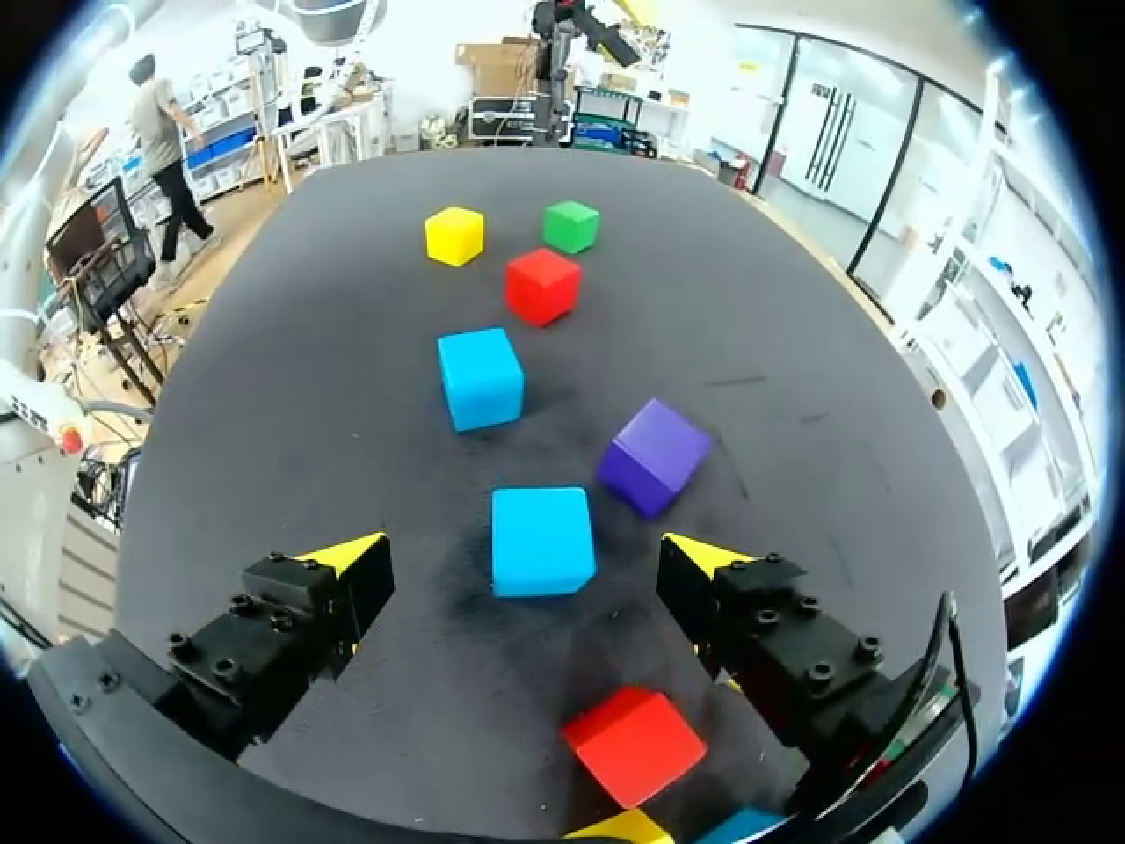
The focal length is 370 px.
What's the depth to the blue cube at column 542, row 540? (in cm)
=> 10.3
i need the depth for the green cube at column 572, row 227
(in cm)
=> 24.6
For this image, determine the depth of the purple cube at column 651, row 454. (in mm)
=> 127
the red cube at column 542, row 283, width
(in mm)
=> 42
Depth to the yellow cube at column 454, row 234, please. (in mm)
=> 225
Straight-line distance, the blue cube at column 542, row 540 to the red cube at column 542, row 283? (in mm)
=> 132
